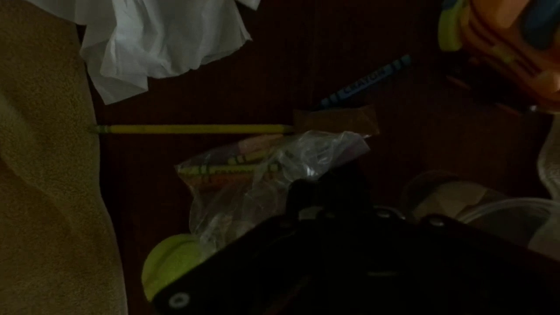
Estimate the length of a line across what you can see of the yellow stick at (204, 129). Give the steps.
Actual span ≈ 16.4 cm
Endpoints: (95, 129), (292, 129)
Apparent span = 292 - 95 = 197 px
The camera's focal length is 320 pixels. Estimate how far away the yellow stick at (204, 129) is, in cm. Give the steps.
Depth = focal length × actual span / apparent span = 320 × 16.4 / 197 = 26.6 cm
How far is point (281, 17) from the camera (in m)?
0.238
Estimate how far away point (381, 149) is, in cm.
26.6
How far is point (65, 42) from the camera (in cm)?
24.7
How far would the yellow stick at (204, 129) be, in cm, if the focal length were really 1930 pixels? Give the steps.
Depth = focal length × actual span / apparent span = 1930 × 16.4 / 197 = 160.7 cm
